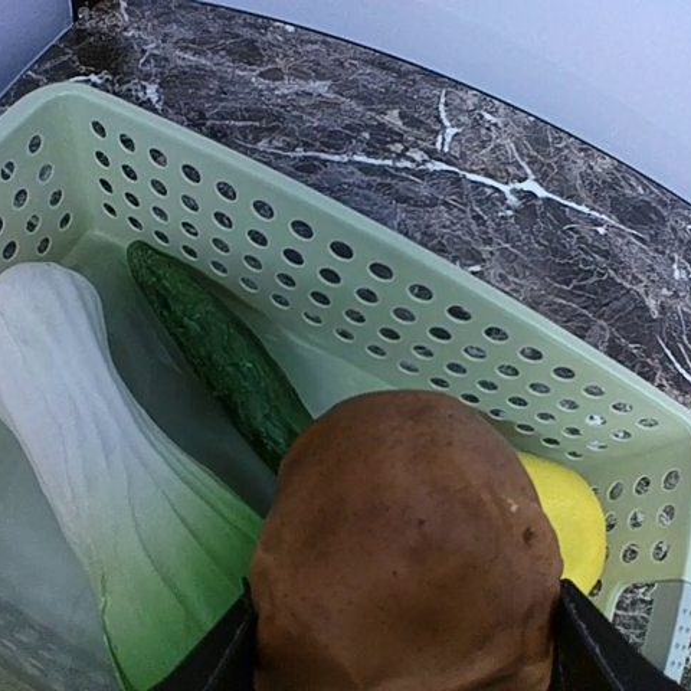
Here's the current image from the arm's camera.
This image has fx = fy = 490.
Q: Which side of the yellow lemon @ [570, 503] do I nudge, left or right, so it ends up closer to the middle of the image?
A: right
Q: Which way should the wrist camera pan, left or right, to bring the pale green basket @ [74, 164] to the middle of the image?
A: left
Q: Answer false or true: in the wrist camera view, the gripper is to the right of the yellow lemon.
A: false
